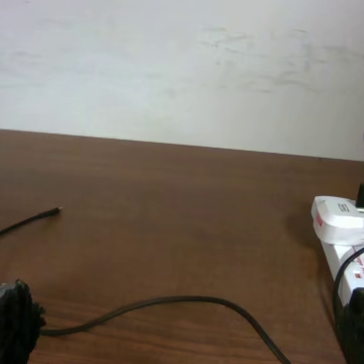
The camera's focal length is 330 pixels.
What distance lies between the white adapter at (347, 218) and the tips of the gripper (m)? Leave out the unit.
0.297
